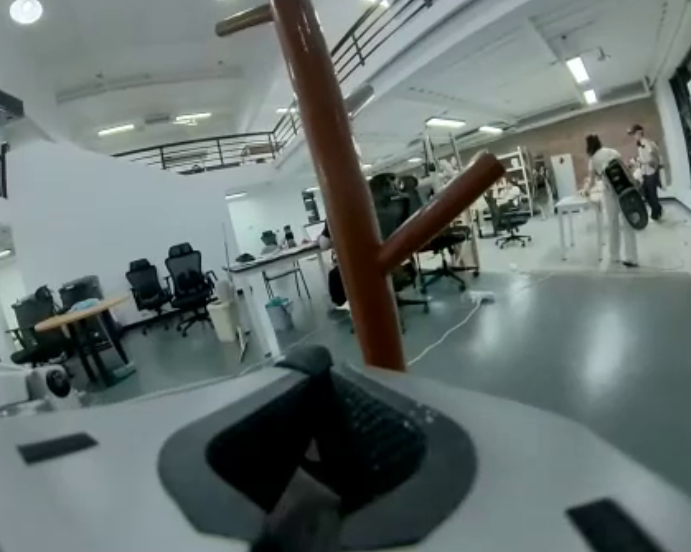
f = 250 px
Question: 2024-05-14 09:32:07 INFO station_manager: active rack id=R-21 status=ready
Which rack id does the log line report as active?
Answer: R-21

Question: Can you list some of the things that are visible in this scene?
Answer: Pole, office chairs, tables, people, ceiling lights, railing

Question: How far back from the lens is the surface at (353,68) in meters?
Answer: The range from the camera to the surface at (353,68) is 2.98 m.

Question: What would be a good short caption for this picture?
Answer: Reddish-brown branching pole in a busy workspace

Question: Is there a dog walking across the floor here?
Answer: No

